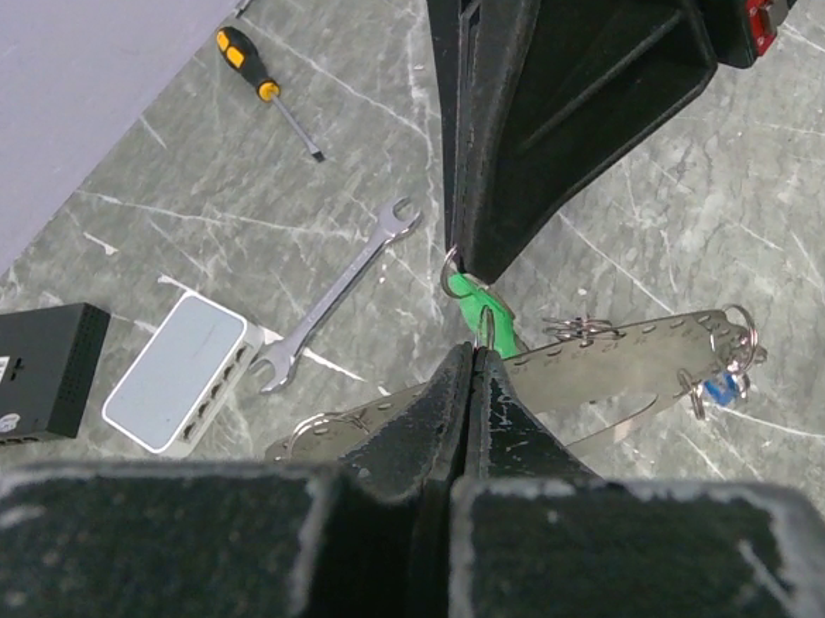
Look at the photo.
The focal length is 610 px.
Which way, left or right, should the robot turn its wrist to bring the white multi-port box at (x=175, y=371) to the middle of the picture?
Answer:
Left
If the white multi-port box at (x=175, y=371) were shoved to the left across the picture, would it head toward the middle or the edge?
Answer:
The edge
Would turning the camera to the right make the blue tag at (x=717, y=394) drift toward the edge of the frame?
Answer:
No
